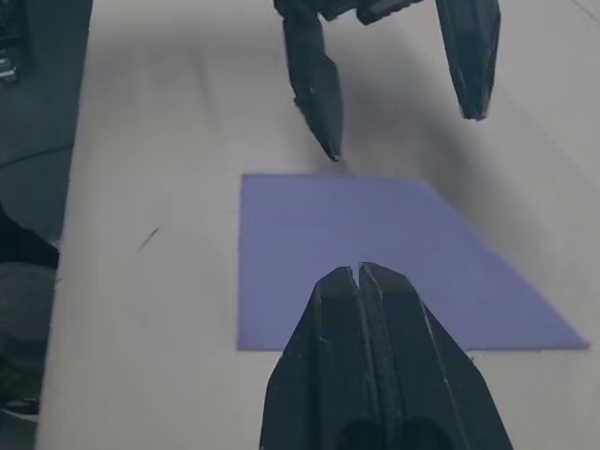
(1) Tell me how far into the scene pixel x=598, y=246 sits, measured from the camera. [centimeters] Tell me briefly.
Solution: That's 21.8 cm.
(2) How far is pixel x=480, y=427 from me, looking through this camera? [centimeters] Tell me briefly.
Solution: About 5.8 cm.
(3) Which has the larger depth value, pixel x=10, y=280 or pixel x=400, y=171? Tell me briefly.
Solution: pixel x=10, y=280
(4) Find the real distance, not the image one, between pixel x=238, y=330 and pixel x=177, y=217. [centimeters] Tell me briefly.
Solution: That's roughly 6.9 cm.
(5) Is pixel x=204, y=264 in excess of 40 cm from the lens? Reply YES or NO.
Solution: NO
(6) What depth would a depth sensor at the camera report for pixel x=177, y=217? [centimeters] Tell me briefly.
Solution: Roughly 22.6 cm from the viewpoint.
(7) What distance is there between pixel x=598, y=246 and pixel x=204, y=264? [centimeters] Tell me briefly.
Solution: It comes to 19.3 cm.
